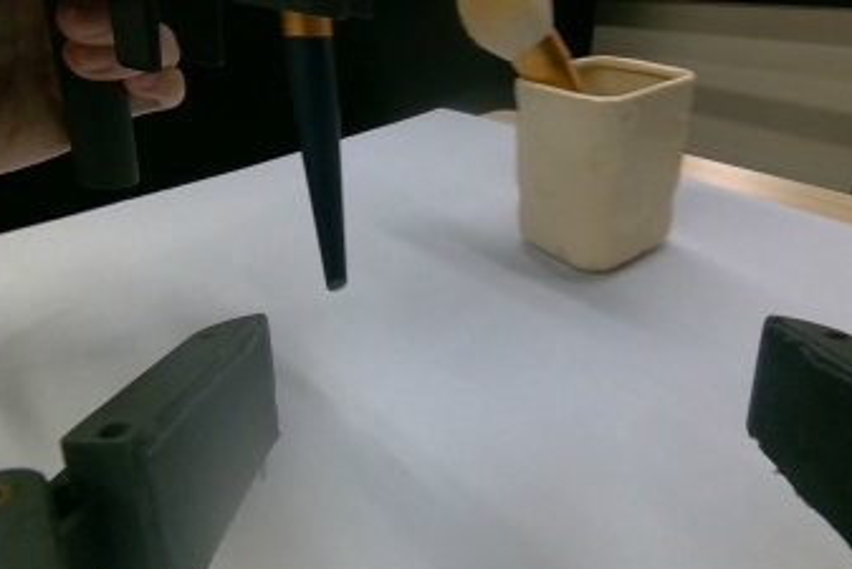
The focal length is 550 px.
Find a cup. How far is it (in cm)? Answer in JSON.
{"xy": [600, 135], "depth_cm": 28.6}
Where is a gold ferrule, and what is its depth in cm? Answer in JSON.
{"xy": [302, 26], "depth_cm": 18.7}
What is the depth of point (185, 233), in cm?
43.1
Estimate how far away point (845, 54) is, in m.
1.189
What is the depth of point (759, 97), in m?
1.346
